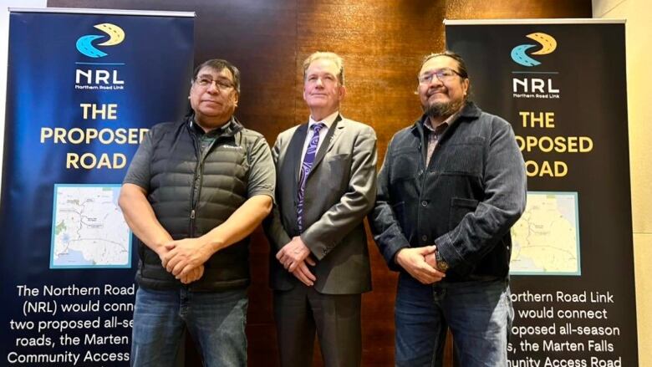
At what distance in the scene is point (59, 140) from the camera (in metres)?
2.46

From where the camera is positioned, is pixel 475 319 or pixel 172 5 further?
pixel 172 5

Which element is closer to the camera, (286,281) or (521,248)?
(286,281)

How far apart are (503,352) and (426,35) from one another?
2.15 meters

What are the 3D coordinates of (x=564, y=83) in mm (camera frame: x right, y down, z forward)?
(1393, -586, 2582)

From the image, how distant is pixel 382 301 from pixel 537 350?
3.10 ft

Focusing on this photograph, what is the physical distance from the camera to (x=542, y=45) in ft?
8.54

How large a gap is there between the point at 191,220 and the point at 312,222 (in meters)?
0.50

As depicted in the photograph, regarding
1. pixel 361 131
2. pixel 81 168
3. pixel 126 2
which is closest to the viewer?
pixel 361 131

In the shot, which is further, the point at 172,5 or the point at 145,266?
the point at 172,5

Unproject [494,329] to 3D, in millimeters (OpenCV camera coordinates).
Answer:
(631, 548, 1656)

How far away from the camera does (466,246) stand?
5.30 feet

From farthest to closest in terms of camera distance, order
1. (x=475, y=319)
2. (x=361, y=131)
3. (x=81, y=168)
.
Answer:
(x=81, y=168), (x=361, y=131), (x=475, y=319)

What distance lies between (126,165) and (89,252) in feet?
1.68

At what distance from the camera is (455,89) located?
189 cm

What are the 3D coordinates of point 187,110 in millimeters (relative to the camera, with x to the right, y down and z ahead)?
(-788, -414, 2520)

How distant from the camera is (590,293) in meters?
2.49

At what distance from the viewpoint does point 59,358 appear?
2.38 m

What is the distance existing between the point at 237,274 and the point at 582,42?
2.35 metres

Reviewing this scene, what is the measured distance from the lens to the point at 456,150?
178cm

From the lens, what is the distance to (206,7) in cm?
297

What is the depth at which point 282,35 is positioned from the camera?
2.99 metres

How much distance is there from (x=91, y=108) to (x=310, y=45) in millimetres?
1414
